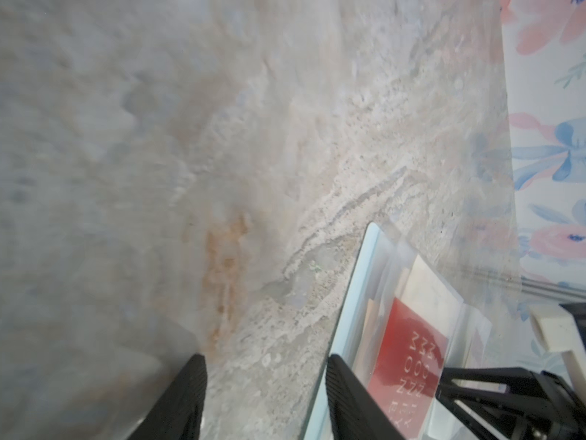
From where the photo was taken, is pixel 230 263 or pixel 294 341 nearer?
pixel 230 263

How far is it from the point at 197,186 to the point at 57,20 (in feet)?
0.17

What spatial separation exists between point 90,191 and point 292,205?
78 mm

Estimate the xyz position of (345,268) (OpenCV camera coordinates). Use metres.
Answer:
(0.031, 0.028, 0.154)

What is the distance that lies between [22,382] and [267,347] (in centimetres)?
8.6

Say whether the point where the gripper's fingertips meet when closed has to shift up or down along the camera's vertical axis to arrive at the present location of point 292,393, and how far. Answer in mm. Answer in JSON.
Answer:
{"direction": "down", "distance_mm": 36}

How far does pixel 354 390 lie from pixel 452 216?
258 mm

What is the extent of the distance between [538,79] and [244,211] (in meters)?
0.50

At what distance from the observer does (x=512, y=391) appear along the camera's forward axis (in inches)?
10.49

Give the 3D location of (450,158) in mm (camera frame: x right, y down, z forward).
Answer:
(149, -54, 255)

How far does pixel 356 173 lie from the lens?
0.494ft

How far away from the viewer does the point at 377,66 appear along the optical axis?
154 millimetres

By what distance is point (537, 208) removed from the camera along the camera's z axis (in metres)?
0.57

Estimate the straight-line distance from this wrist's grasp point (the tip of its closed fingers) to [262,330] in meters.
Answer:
0.02

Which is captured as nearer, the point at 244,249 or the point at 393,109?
the point at 244,249

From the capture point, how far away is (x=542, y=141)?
45.9cm

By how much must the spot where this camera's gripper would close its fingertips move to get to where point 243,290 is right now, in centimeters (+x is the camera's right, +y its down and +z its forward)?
(-1.1, -2.4, 0.9)

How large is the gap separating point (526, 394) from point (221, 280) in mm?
331

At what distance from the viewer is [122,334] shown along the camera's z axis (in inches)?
2.85

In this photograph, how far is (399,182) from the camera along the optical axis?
0.19 metres

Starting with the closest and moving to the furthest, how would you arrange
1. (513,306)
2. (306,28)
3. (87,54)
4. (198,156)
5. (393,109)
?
(87,54)
(198,156)
(306,28)
(393,109)
(513,306)

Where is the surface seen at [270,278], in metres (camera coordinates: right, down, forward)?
(-0.011, 0.026, 0.113)

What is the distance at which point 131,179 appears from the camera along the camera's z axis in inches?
2.77

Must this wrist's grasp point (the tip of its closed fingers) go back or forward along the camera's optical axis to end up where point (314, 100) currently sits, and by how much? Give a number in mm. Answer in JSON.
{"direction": "forward", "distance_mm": 27}

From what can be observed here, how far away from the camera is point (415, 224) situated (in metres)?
0.22

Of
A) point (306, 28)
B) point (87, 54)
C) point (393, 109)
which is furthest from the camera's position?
point (393, 109)

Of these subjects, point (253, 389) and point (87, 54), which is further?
point (253, 389)
